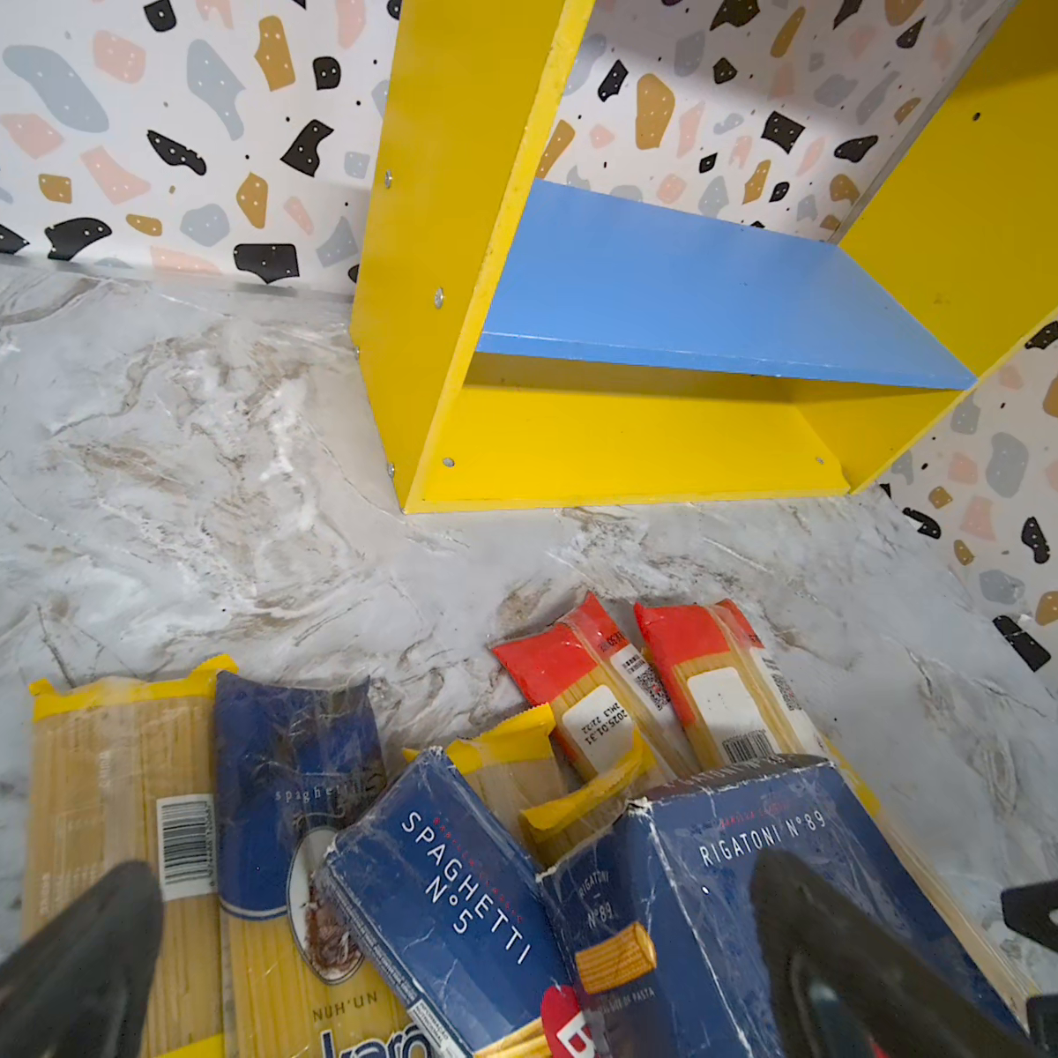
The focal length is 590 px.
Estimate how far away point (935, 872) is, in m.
0.391
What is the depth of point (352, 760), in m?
0.294
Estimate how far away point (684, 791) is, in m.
0.233
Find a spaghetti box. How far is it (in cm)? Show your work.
Location: (428, 875)
Edges: (391, 985), (537, 882)
Size in the image = sqrt((537 - 391)^2 + (985 - 882)^2) = 179 px
True size: about 7.1 cm
Distance = focal length * true size / size in the image = 590 * 7.1 / 179 = 23.4 cm
